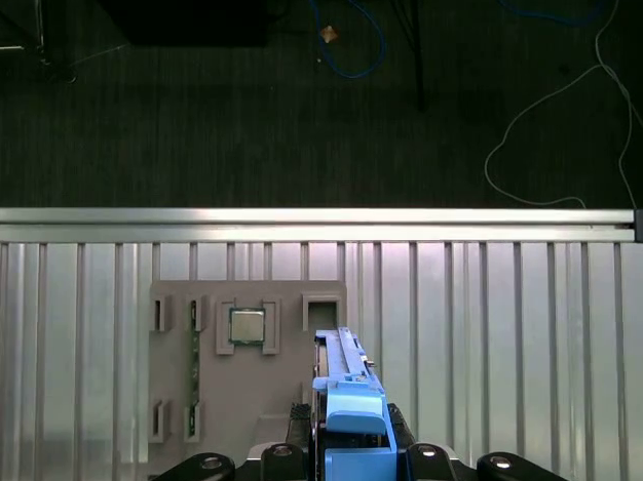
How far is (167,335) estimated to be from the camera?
1.387 ft

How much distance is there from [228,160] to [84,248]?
86.6 cm

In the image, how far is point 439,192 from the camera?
1.288 meters

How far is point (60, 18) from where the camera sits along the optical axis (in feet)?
4.113

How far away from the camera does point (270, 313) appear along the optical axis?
420 millimetres

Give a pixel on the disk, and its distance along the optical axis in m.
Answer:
[350, 426], 0.116 m

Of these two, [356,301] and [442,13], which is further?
[442,13]

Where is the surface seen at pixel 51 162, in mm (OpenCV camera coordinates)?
(-820, -238, 1233)

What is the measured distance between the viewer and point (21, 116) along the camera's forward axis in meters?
1.235

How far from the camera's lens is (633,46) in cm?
135.8

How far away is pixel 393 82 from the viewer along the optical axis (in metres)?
1.300

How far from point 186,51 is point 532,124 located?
3.727ft

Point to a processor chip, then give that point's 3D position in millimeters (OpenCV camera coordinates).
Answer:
[246, 324], at (-77, 86, 415)

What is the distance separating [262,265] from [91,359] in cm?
20.4

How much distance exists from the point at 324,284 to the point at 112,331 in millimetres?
229

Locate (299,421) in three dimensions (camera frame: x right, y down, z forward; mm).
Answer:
(-7, 59, 133)

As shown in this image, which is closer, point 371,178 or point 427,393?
point 427,393

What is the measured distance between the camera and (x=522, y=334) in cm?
44.8

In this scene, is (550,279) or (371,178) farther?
(371,178)
